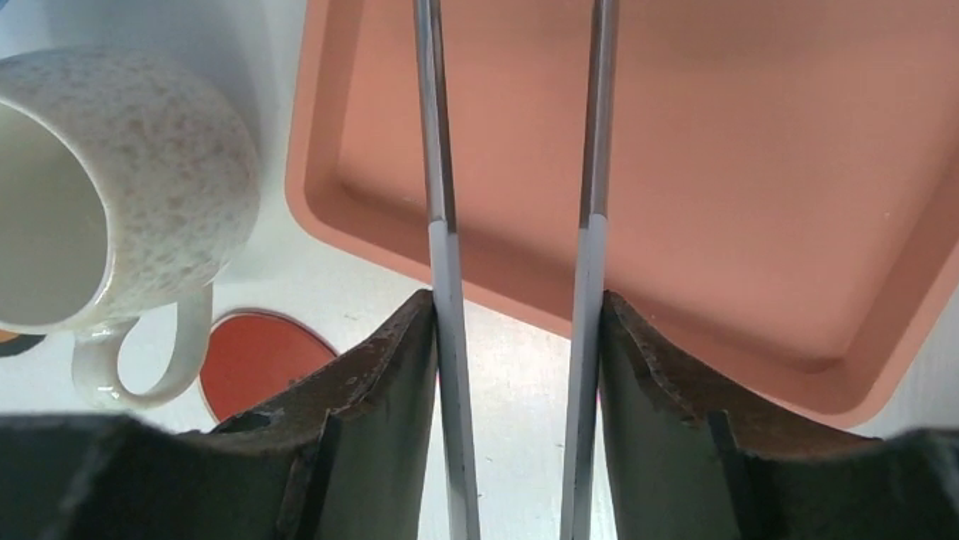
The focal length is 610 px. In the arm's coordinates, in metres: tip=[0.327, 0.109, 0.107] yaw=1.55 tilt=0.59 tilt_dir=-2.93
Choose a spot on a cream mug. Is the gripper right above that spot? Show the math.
Cream mug: pixel (55, 203)
Where the gripper would land: (554, 206)
Offset right in the image ≈ -0.181 m
Offset up in the image ≈ 0.002 m
Image right, in the arm's axes = (cos(yaw), sin(yaw)) = (cos(1.55), sin(1.55)) = (0.021, 1.000)
Image up, in the arm's axes = (-sin(yaw), cos(yaw)) = (-1.000, 0.021)
Move = offset right * image right + offset up * image up = -0.181 * (0.021, 1.000) + 0.002 * (-1.000, 0.021) = (-0.006, -0.181) m
New position = tip + move = (0.327, 0.109) + (-0.006, -0.181) = (0.321, -0.072) m
Distance to move = sqrt((-0.006)^2 + (-0.181)^2) = 0.181 m
Lined up (within 0.02 m)? 0.181 >= 0.02, so no
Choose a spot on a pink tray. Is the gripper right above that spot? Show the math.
Pink tray: pixel (864, 30)
Where the gripper would land: (554, 206)
Offset right in the image ≈ 0.100 m
Offset up in the image ≈ 0.064 m
Image right, in the arm's axes = (cos(yaw), sin(yaw)) = (cos(1.55), sin(1.55)) = (0.021, 1.000)
Image up, in the arm's axes = (-sin(yaw), cos(yaw)) = (-1.000, 0.021)
Move = offset right * image right + offset up * image up = 0.100 * (0.021, 1.000) + 0.064 * (-1.000, 0.021) = (-0.062, 0.101) m
New position = tip + move = (0.327, 0.109) + (-0.062, 0.101) = (0.265, 0.210) m
Distance to move = sqrt((-0.062)^2 + 0.101^2) = 0.119 m
Lined up (within 0.02 m)? 0.119 >= 0.02, so no
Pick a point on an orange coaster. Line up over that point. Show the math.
Orange coaster: pixel (264, 349)
Where the gripper would land: (554, 206)
Offset right in the image ≈ -0.135 m
Offset up in the image ≈ -0.079 m
Image right, in the arm's axes = (cos(yaw), sin(yaw)) = (cos(1.55), sin(1.55)) = (0.021, 1.000)
Image up, in the arm's axes = (-sin(yaw), cos(yaw)) = (-1.000, 0.021)
Move = offset right * image right + offset up * image up = -0.135 * (0.021, 1.000) + (-0.079) * (-1.000, 0.021) = (0.076, -0.137) m
New position = tip + move = (0.327, 0.109) + (0.076, -0.137) = (0.403, -0.028) m
Distance to move = sqrt(0.076^2 + (-0.137)^2) = 0.157 m
Lined up before the move (within 0.02 m)? 0.157 >= 0.02, so no
